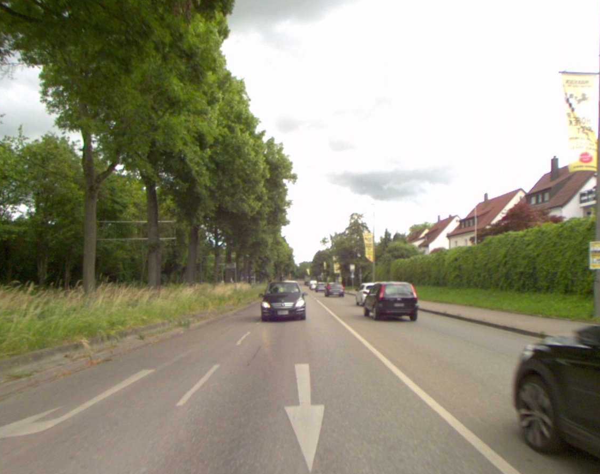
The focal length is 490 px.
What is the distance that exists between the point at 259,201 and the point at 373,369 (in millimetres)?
21561

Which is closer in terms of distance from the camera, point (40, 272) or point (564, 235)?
point (564, 235)

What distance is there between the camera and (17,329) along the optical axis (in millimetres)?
8719

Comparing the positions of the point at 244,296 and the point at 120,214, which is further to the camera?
the point at 120,214

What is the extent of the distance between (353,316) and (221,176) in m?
8.68

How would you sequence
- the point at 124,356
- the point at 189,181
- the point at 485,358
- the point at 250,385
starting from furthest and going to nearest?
the point at 189,181 > the point at 124,356 > the point at 485,358 > the point at 250,385

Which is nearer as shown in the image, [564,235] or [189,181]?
[564,235]

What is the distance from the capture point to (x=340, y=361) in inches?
381

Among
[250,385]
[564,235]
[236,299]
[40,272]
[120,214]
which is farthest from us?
[120,214]

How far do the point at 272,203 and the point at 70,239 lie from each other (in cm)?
1878

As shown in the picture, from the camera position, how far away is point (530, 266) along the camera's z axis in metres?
23.0

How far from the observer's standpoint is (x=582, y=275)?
19.2 metres

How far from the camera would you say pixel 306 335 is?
14.3m

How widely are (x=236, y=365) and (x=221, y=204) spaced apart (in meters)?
19.5

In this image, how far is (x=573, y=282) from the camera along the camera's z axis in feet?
64.8

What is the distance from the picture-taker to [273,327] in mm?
17574

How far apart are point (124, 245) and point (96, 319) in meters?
44.2

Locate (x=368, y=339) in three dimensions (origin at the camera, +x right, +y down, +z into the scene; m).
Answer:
(1.85, 2.83, 13.06)

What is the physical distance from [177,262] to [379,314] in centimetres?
6186

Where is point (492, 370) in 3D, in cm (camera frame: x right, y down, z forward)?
(358, 250, 888)

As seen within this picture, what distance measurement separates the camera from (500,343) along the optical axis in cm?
1286

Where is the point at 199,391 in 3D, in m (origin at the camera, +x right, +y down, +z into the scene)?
(-1.55, 2.40, 7.33)

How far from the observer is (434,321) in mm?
19662
